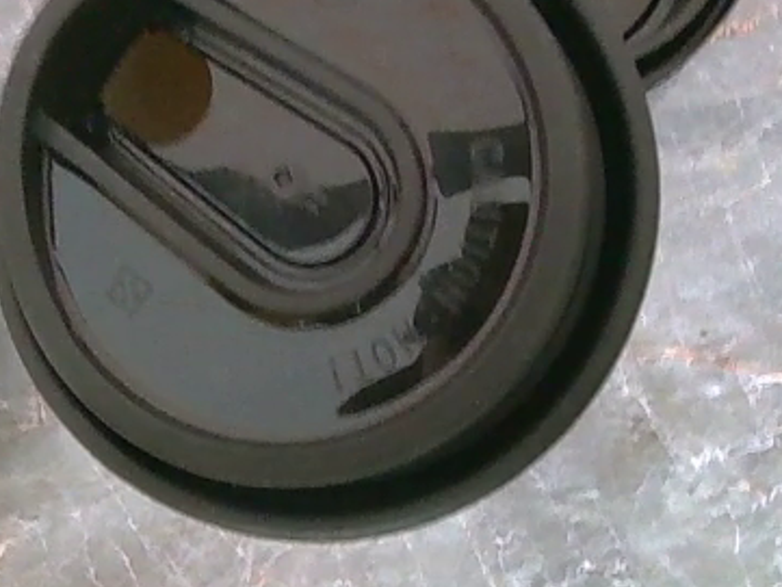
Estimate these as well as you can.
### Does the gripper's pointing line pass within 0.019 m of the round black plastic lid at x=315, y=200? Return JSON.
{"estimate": false}

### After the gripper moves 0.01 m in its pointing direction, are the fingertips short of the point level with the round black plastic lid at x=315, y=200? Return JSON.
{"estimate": true}

